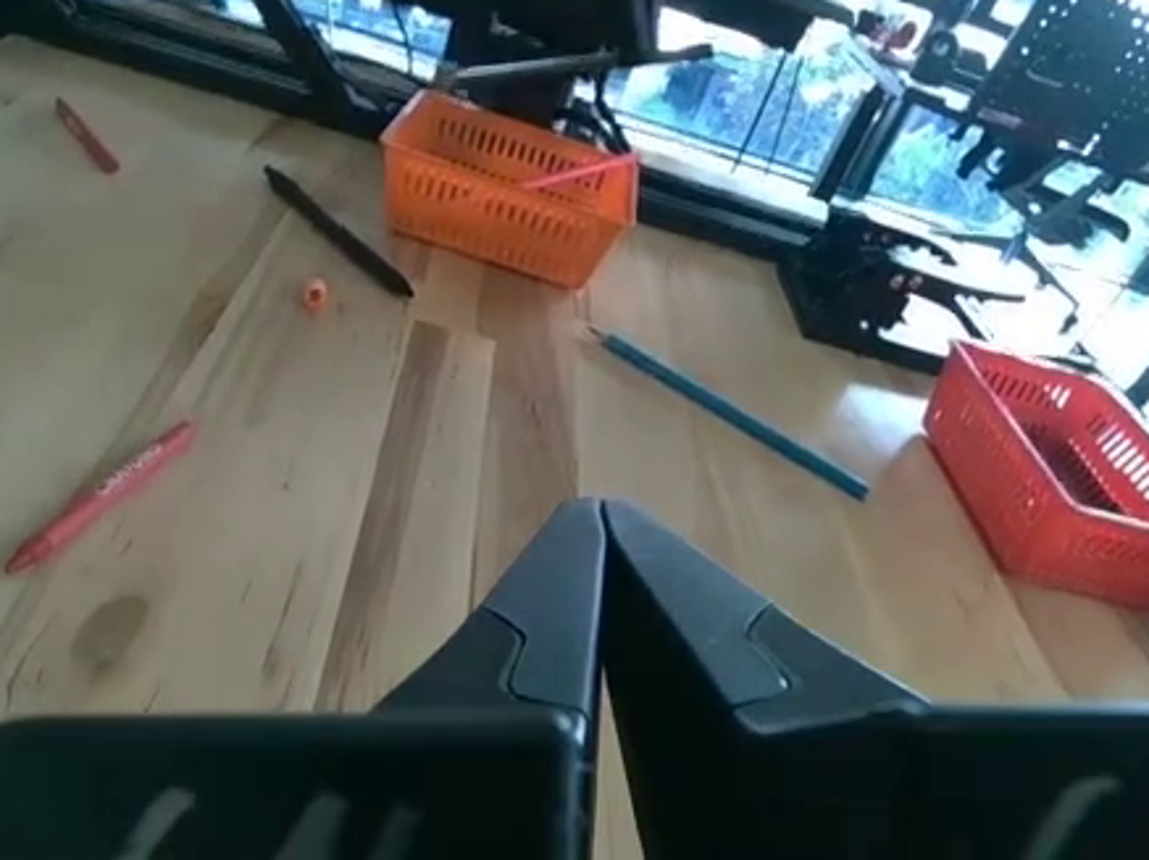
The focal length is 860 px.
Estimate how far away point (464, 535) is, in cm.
33.0
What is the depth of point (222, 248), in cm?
43.8
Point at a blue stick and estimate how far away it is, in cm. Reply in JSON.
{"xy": [677, 382], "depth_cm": 46.3}
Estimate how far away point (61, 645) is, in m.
0.245
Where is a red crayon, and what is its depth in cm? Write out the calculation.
Pixel: (169, 448)
Endpoints: (6, 572), (192, 429)
Apparent size = sqrt((192 - 6)**2 + (572 - 429)**2) = 235 px
True size ~ 8.2 cm
Depth = focal length * true size / apparent size = 860 * 8.2 / 235 = 30.0 cm
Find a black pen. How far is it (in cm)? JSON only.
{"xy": [290, 193], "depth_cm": 49.9}
